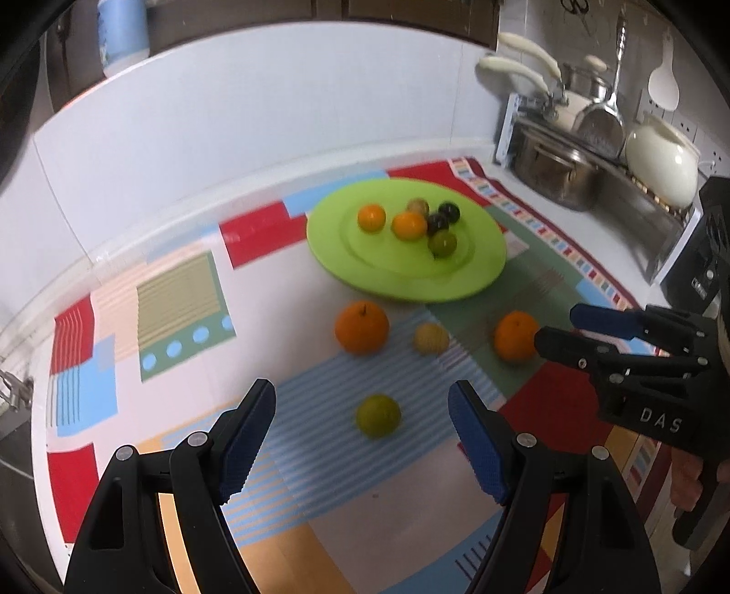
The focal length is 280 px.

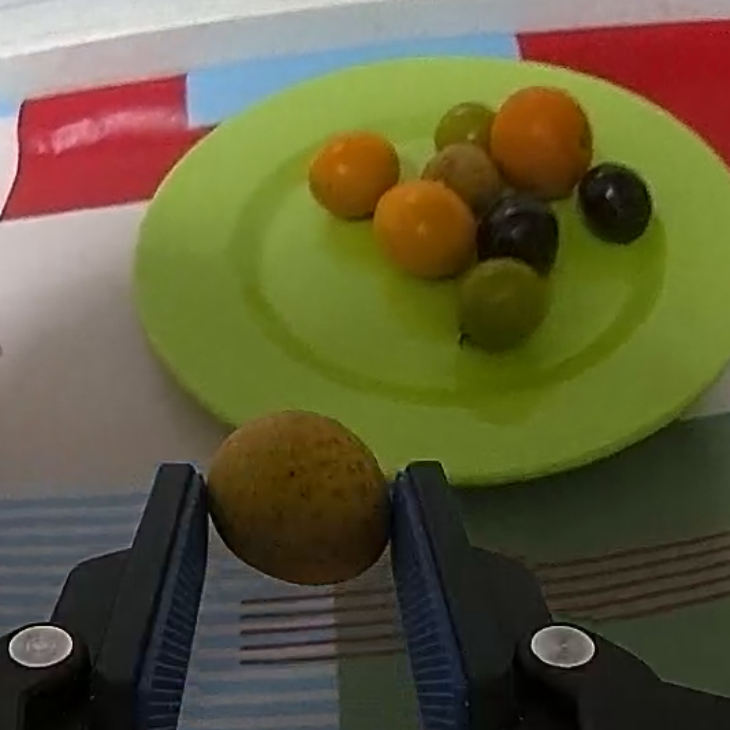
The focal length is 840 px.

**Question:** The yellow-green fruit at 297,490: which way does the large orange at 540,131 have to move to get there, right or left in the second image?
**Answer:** left

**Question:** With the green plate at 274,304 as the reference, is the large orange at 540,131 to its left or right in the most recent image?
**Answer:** right

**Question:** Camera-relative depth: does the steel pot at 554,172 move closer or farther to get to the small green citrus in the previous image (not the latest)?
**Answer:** closer

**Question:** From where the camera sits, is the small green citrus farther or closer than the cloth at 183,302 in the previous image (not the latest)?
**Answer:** closer

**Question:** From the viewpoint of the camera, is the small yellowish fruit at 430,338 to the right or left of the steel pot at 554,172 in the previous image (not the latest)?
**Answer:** left

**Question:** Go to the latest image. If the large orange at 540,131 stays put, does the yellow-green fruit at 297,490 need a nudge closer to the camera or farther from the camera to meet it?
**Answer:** farther

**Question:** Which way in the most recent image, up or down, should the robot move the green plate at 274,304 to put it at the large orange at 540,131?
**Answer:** up

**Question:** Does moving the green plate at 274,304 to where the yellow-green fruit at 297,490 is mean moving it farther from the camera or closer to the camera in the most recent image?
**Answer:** closer

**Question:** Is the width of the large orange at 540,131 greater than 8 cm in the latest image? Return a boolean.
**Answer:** false

